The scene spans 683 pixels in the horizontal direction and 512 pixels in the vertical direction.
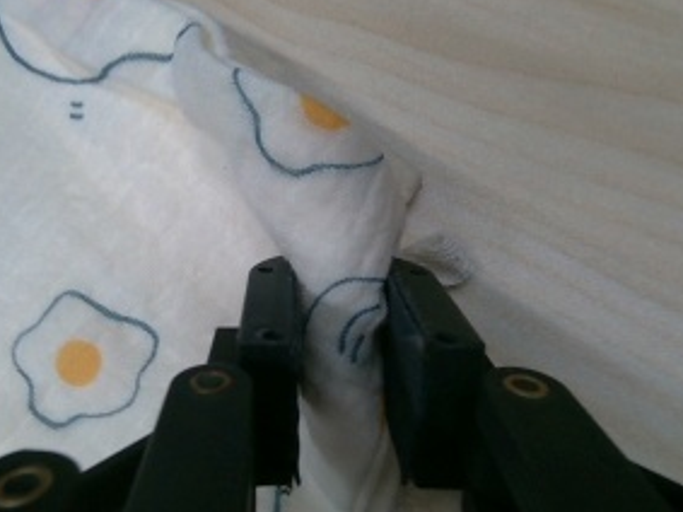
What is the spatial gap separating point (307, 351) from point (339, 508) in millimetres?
24

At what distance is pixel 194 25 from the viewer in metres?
0.10

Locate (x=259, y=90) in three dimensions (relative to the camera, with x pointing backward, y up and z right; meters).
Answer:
(-0.093, 0.029, -0.015)

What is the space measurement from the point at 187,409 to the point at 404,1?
116 mm

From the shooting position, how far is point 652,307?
0.11 m

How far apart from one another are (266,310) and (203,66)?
0.05m

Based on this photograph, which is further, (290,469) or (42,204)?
(42,204)

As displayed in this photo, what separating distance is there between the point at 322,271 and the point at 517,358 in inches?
1.91

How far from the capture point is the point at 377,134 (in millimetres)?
126

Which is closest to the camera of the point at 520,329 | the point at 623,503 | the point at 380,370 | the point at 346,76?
the point at 623,503

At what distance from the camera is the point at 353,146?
0.09 meters

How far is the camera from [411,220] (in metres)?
0.12

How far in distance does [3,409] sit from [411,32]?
4.80 inches

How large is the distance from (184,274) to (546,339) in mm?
72

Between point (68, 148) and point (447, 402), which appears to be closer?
point (447, 402)

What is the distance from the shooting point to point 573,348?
0.11 m

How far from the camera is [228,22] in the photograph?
0.14 meters

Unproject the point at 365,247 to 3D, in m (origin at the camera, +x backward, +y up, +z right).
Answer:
(-0.086, 0.001, 0.004)

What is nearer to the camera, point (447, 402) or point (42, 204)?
point (447, 402)

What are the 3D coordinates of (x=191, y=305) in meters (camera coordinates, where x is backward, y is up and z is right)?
(-0.091, -0.009, -0.027)

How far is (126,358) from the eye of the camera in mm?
89

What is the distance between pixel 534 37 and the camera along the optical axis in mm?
127

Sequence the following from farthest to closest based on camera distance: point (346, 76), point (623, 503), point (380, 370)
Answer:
point (346, 76) > point (380, 370) > point (623, 503)
